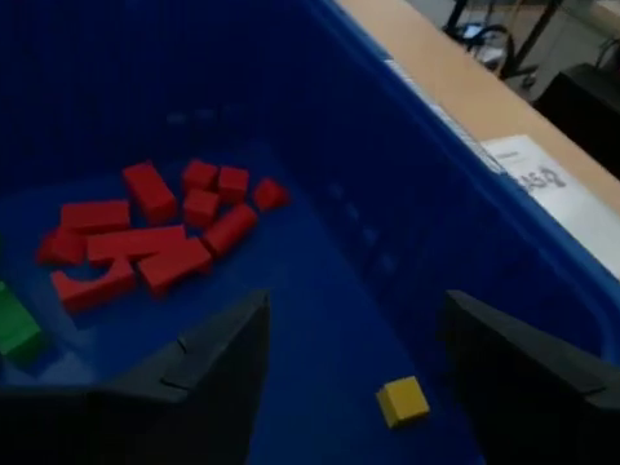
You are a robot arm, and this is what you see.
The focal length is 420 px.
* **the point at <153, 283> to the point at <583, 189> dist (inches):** 28.5
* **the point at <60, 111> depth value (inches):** 14.9
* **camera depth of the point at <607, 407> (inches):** 2.1
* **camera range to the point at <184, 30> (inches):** 14.9
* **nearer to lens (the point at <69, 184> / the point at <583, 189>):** point at <69, 184>
